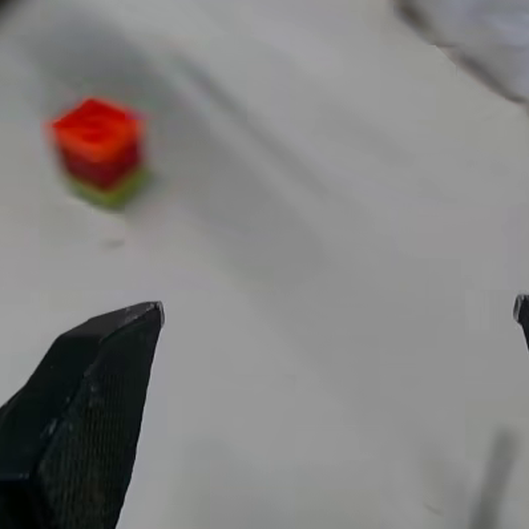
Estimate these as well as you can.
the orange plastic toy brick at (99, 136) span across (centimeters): 4
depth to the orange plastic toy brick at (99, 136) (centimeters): 24
